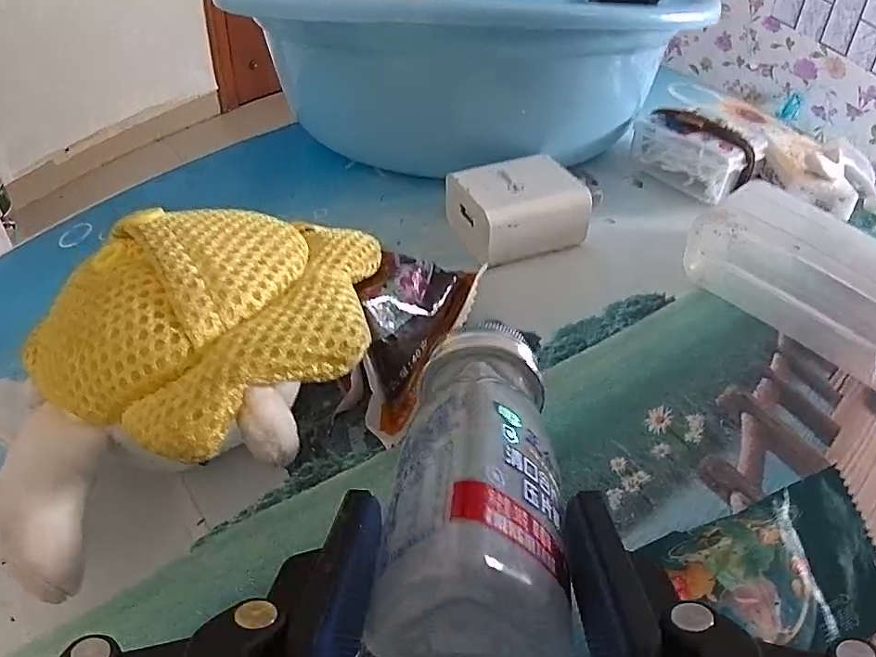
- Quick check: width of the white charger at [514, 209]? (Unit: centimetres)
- For the white charger at [514, 209], the width is 5.6 centimetres.
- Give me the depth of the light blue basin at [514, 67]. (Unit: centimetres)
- The camera is separated from the light blue basin at [514, 67] by 18.7 centimetres.
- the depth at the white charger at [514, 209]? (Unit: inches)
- The camera is separated from the white charger at [514, 209] by 7.8 inches.
